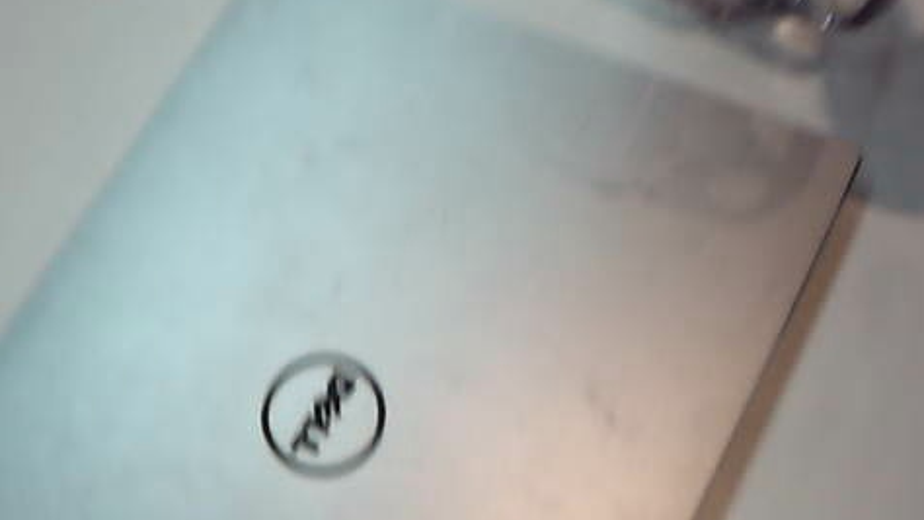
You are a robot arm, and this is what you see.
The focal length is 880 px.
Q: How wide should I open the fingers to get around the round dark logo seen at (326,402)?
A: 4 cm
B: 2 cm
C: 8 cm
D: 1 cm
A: A: 4 cm
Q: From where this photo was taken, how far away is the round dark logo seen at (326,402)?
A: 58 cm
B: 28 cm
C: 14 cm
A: B: 28 cm
